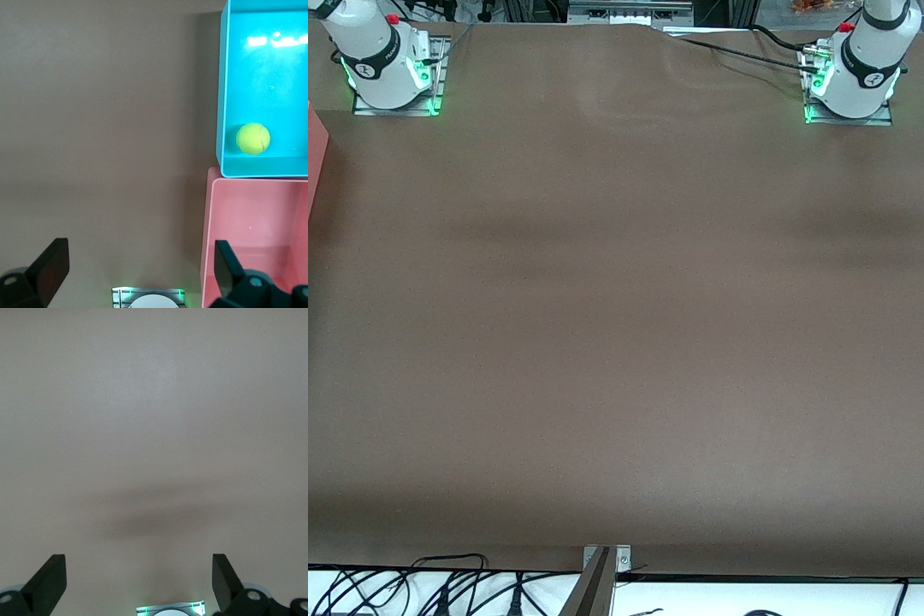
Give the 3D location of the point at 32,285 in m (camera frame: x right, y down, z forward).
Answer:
(-0.055, 0.059, 0.112)

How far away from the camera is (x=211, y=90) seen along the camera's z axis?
471 millimetres

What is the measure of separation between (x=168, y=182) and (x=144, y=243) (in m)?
0.165

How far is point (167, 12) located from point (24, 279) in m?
0.451

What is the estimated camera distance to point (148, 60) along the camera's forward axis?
455 millimetres

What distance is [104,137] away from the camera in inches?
19.74

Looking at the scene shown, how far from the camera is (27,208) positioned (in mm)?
558

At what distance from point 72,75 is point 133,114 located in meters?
0.134

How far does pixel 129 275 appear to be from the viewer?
23.86 inches

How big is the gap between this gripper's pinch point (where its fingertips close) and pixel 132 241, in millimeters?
436

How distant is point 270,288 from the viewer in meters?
0.101

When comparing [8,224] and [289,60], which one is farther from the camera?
[8,224]

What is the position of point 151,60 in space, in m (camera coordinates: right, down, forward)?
(-0.005, -0.171, 0.456)

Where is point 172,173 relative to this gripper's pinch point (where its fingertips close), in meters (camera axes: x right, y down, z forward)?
(0.045, -0.021, 0.356)

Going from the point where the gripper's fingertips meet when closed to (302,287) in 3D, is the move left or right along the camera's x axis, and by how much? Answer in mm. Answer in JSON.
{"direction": "right", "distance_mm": 67}

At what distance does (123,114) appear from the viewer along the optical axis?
1.593ft

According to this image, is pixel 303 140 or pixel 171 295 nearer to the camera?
pixel 303 140

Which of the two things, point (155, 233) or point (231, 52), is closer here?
point (231, 52)

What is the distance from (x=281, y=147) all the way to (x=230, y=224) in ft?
0.672

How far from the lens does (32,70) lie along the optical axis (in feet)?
1.546

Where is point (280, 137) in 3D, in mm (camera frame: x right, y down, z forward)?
(258, -33, 499)

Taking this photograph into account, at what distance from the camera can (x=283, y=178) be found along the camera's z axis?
46.5 centimetres

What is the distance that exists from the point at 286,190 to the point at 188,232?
0.233 metres

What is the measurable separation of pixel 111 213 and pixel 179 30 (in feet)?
1.296

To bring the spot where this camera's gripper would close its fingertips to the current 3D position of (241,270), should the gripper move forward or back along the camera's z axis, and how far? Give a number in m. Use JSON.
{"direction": "back", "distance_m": 0.049}
